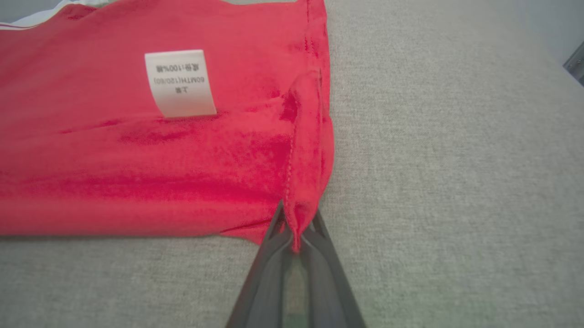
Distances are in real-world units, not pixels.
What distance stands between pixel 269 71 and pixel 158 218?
0.364 feet

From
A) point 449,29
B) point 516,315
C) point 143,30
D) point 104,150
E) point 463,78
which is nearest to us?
point 516,315

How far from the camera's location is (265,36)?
173 millimetres

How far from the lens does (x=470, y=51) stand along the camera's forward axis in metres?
0.175

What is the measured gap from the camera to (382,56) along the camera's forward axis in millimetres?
167

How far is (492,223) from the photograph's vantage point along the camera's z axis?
0.317 ft

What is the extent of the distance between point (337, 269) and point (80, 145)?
0.137 m

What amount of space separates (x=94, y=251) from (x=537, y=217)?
7.83 inches

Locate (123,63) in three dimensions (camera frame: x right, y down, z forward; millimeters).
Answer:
(-117, -83, 152)

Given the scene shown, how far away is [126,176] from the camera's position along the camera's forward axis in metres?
0.104

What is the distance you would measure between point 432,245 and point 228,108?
0.402ft

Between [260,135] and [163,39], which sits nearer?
[260,135]

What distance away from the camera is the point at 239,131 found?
0.111 metres

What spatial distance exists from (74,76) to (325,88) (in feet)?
0.548

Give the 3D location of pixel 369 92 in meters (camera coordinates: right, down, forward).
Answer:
(0.050, -0.058, 0.144)

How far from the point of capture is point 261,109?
0.125 meters

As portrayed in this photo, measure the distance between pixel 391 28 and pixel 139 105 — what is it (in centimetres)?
21.1

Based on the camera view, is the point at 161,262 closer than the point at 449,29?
Yes

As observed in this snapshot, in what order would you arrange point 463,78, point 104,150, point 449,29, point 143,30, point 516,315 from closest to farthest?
1. point 516,315
2. point 104,150
3. point 463,78
4. point 143,30
5. point 449,29

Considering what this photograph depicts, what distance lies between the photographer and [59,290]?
0.287 ft

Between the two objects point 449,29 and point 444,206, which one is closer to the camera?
point 444,206

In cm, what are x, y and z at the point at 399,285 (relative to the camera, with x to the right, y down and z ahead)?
(4.1, 4.0, 8.5)

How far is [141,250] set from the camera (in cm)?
9.5
